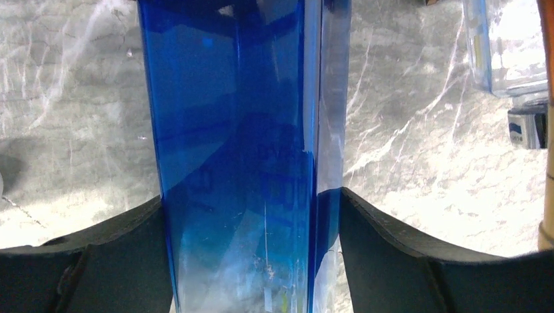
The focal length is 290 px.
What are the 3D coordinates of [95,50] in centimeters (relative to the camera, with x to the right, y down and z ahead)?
(-9.2, -5.3, 14.4)

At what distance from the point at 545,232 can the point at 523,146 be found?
0.084 m

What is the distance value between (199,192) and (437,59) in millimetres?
210

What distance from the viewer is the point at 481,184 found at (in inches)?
9.87

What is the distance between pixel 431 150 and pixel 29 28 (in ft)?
0.861

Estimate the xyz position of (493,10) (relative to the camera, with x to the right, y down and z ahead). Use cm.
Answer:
(11.0, -7.4, 14.4)

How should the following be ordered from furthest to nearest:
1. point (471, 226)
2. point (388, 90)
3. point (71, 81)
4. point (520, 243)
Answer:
point (520, 243), point (471, 226), point (388, 90), point (71, 81)

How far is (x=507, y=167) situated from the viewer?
0.854 ft

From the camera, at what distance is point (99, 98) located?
0.147m

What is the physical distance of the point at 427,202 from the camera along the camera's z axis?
0.756ft

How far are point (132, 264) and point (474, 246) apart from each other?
11.16 inches

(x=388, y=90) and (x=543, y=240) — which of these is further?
(x=388, y=90)

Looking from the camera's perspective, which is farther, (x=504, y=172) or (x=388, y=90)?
(x=504, y=172)

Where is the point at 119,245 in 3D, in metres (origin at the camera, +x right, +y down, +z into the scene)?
(-0.043, 0.024, 0.078)

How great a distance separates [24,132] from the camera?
137 mm

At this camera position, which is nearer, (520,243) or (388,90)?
(388,90)

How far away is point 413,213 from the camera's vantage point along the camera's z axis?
0.744 feet

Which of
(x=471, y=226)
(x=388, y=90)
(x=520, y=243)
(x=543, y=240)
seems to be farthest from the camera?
(x=520, y=243)

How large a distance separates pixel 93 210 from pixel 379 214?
0.466 ft

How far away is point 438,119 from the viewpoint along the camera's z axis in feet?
0.743

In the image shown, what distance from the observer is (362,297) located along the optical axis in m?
0.102

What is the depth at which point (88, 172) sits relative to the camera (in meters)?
0.148
